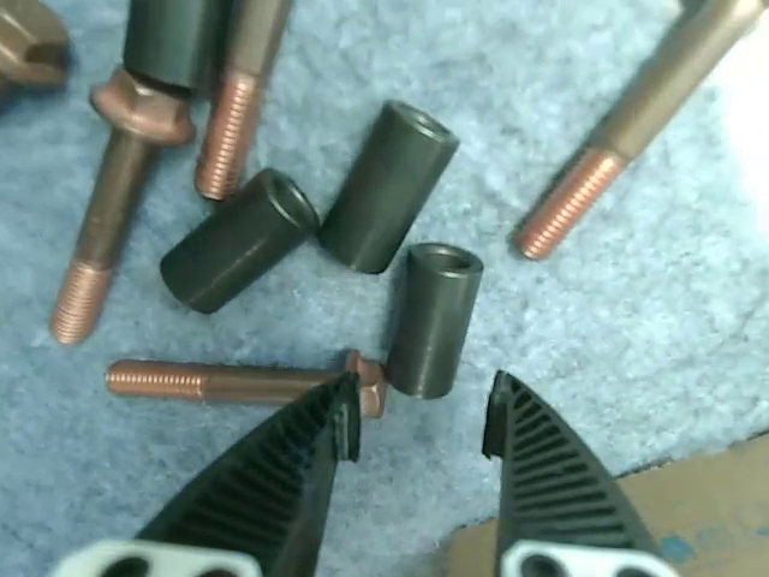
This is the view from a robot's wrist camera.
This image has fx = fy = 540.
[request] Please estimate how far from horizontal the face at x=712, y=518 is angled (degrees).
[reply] ~90 degrees
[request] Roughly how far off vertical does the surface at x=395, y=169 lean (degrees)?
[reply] ~76 degrees
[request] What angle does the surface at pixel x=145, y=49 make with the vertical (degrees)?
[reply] ~82 degrees
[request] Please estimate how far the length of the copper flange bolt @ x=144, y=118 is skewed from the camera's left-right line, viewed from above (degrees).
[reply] ~63 degrees
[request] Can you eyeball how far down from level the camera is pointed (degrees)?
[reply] ~65 degrees
